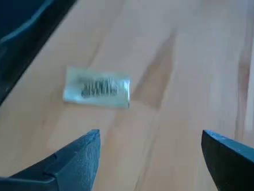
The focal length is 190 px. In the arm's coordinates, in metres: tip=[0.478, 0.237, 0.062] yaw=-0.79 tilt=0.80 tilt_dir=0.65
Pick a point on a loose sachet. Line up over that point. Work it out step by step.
Loose sachet: at (97, 87)
Where the gripper would land: (137, 155)
Gap right in the image ≈ -0.040 m
Gap up in the image ≈ 0.062 m
Image right, in the arm's axes = (cos(yaw), sin(yaw)) = (cos(-0.79), sin(-0.79)) = (0.704, -0.710)
Image up, in the arm's axes = (-sin(yaw), cos(yaw)) = (0.710, 0.704)
Move = gap right × image right + gap up × image up = -0.040 × (0.704, -0.710) + 0.062 × (0.710, 0.704) = (0.016, 0.072) m
Goal = tip + move = (0.478, 0.237) + (0.016, 0.072) = (0.494, 0.309) m
Length of the move = √(0.016² + 0.072²) = 0.074 m
Lined up before moving (within 0.02 m)? 0.074 ≥ 0.02, so no
